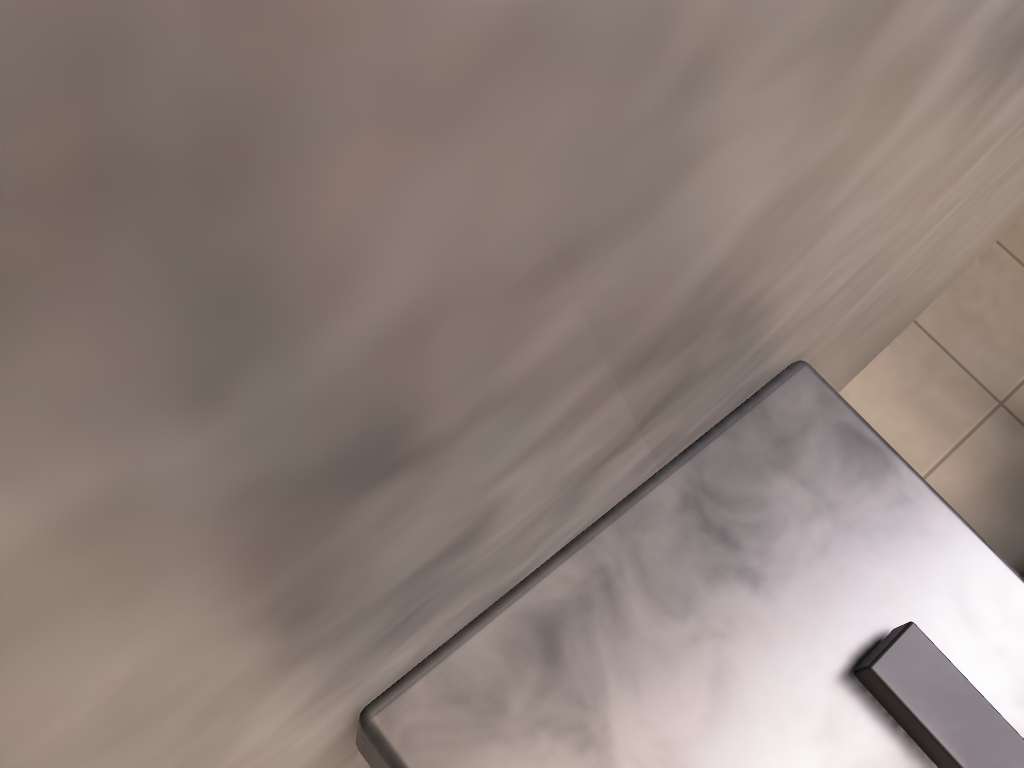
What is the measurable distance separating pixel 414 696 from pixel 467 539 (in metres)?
0.199

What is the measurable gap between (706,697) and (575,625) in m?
0.077

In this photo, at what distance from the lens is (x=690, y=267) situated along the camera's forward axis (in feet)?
0.756

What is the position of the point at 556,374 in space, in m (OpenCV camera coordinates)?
(0.010, -0.002, 0.222)

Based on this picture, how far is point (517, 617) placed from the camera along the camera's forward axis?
501 millimetres

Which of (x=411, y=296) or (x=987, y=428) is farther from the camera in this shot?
(x=987, y=428)

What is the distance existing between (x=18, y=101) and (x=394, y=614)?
0.279 metres

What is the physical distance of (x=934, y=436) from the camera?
5.497 ft

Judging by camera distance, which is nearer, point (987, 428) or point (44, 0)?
point (44, 0)

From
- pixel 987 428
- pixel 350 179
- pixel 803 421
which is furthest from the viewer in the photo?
pixel 987 428

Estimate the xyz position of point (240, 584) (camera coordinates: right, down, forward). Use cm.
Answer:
(-5.2, 3.8, 18.2)

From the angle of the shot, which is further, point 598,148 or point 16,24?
point 598,148

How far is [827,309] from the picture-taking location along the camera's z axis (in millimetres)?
510

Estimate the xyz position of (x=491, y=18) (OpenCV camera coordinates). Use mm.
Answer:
(-2, -36, 95)

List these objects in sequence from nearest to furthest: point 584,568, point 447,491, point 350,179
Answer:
1. point 350,179
2. point 447,491
3. point 584,568

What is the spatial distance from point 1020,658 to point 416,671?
33.7 cm

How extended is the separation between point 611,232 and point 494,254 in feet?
0.118

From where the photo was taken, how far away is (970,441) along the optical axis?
5.521ft

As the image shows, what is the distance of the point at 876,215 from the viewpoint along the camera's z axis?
0.369 meters

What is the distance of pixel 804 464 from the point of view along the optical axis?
0.571 meters

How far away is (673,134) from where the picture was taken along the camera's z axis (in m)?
0.154

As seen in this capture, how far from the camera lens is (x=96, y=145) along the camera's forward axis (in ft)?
0.238

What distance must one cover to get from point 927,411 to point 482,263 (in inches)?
67.87
